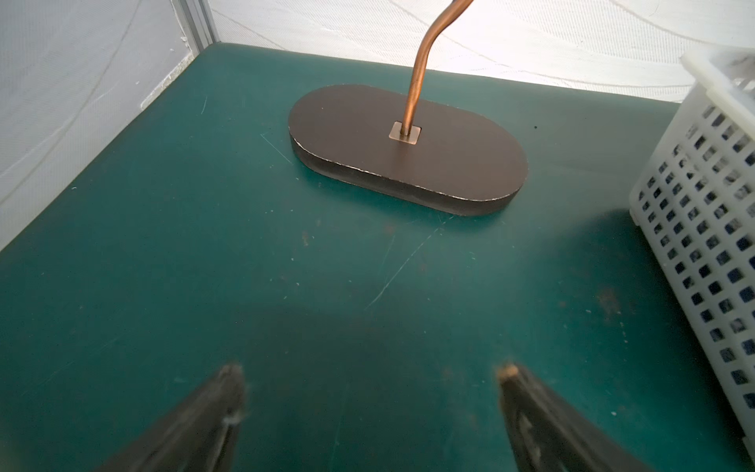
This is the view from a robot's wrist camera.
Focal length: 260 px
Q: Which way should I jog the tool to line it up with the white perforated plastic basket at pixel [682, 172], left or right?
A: Right
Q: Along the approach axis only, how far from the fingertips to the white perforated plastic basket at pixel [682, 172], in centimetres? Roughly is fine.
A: Around 11 centimetres
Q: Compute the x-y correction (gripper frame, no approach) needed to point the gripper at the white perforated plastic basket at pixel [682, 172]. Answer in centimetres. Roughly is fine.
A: Right by 20 centimetres, up by 4 centimetres
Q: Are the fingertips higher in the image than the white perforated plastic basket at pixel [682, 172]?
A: No
